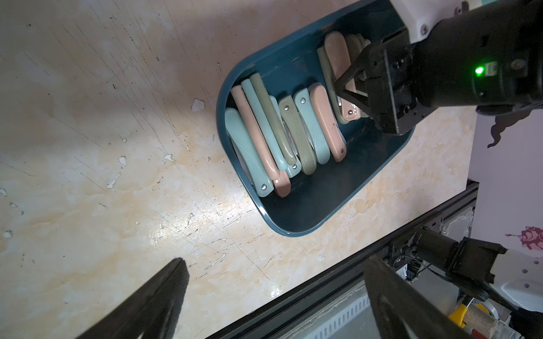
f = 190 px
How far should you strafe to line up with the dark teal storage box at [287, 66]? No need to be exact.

right 17 mm

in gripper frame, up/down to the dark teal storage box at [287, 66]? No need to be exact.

up 84 mm

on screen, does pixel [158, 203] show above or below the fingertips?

above

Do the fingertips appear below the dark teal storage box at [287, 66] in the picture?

yes

